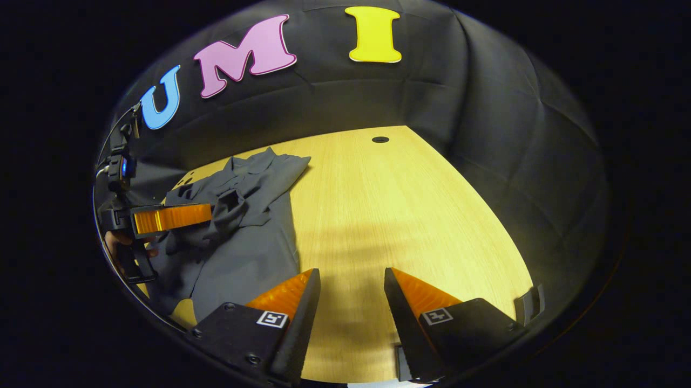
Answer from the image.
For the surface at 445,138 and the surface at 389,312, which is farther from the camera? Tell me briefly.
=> the surface at 445,138
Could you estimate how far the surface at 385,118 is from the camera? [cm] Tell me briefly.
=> Approximately 58.5 cm.
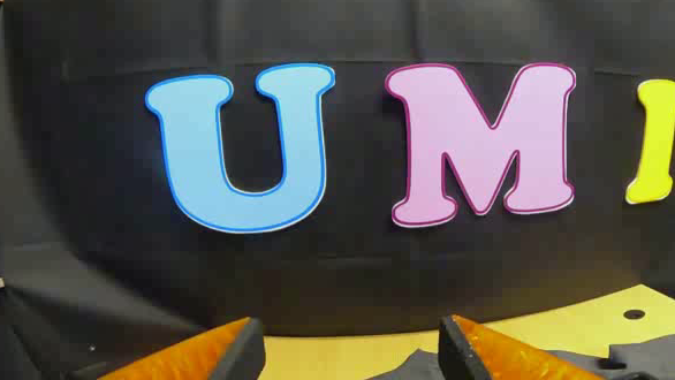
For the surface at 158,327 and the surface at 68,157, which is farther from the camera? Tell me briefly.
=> the surface at 158,327
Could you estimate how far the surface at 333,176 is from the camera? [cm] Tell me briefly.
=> Approximately 63.1 cm.
